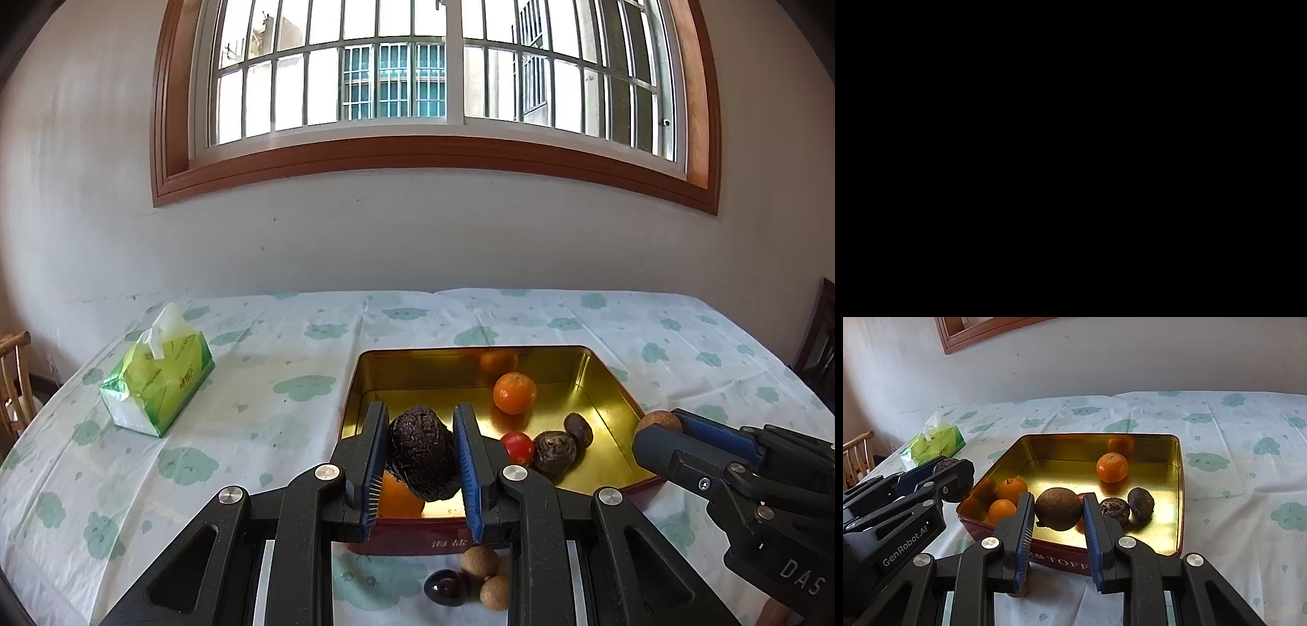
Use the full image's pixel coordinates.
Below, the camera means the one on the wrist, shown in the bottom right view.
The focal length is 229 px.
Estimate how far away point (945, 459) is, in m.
0.181
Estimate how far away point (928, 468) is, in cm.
17.0
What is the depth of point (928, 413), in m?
1.163
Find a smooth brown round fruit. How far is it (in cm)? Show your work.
Position in the image: (1058, 508)
Endpoints: (1058, 487), (1058, 531)
Span in the image = 531 − 487 = 44 px
Physical span ≈ 2.3 cm
Distance from the camera = focal length × physical span ÷ span in the image = 229 × 2.3 ÷ 44 = 12.0 cm
